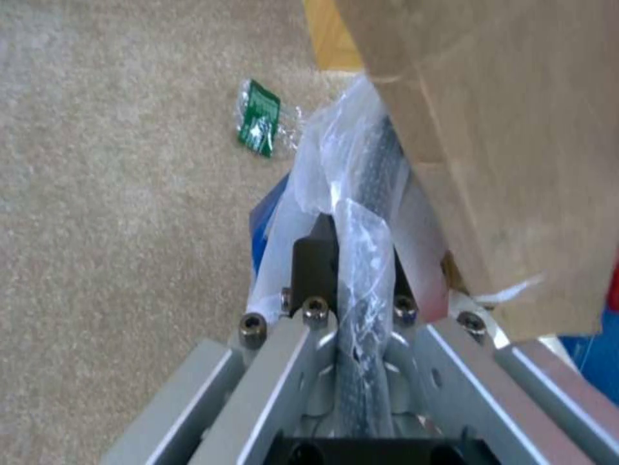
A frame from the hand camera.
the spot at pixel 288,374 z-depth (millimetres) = 75
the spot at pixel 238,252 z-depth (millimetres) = 452
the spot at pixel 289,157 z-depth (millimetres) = 521
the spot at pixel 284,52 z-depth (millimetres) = 581
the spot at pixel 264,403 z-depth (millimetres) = 67
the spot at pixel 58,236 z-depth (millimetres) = 383
